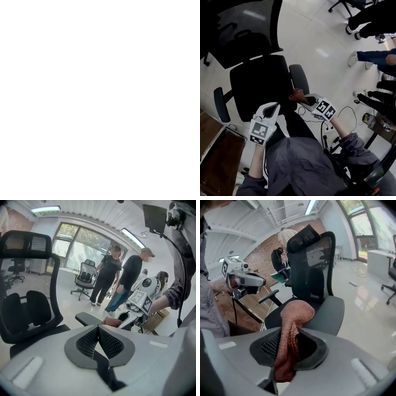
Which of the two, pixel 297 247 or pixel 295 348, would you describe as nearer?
pixel 295 348

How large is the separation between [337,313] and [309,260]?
46.2cm

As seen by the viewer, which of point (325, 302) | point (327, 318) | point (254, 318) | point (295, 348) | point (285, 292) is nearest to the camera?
point (295, 348)

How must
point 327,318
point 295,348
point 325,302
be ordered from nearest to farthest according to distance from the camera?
point 295,348
point 327,318
point 325,302

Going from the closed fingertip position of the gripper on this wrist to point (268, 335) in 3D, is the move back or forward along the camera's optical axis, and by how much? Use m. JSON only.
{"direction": "back", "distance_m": 0.043}

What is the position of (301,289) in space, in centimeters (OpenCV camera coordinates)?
(3.5, -9.1, 60.7)

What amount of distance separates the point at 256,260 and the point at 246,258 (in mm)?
708

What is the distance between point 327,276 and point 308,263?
198 millimetres

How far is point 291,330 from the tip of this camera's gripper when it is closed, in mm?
29

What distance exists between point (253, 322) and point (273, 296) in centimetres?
63.3

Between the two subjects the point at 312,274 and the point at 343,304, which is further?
the point at 312,274

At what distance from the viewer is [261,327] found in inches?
33.19

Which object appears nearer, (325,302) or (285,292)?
(325,302)

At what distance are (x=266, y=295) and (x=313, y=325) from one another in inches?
21.67

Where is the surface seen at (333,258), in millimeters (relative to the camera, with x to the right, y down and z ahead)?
(238, -256, 311)

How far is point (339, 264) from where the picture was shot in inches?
76.09

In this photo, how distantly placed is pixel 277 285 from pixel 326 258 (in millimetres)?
2989

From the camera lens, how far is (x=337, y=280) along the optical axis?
4.258 feet

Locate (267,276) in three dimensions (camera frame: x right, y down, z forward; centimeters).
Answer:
(-180.1, -132.0, 304.9)

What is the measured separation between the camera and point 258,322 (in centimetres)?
83.7

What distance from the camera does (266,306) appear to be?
1134mm

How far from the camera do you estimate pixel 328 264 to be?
359 millimetres

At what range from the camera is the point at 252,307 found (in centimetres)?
79.1

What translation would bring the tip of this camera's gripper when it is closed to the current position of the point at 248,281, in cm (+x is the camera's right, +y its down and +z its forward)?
(-12.5, -10.4, 2.7)

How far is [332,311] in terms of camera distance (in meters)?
0.170

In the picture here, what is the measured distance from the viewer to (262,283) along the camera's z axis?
0.145 m

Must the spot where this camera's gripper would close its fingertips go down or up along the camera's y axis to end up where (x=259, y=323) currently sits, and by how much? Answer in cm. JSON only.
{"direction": "down", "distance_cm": 39.9}
